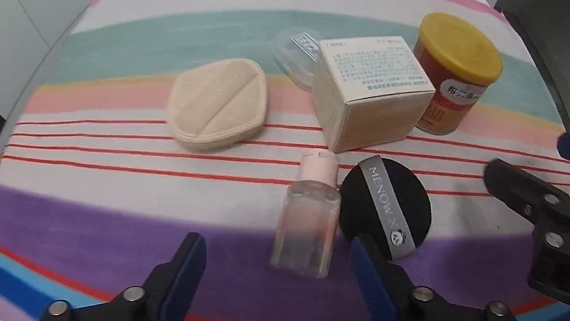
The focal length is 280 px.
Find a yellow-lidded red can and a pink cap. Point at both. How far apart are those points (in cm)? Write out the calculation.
Yellow-lidded red can: at (455, 74), depth ≈ 12.2 cm
Pink cap: at (318, 168), depth ≈ 13.7 cm
Gap across the image ≈ 9.0 cm
Depth gap = 13.7 - 12.2 = 1.5 cm
Distance = √(gap across the image² + depth gap²) = √(9.0² + 1.5²) = 9.1 cm
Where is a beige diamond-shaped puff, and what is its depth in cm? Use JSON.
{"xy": [219, 103], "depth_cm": 16.0}
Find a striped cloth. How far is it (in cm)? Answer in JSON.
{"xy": [108, 219], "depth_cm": 14.8}
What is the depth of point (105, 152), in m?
0.17
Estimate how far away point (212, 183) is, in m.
0.16
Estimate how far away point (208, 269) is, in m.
0.14
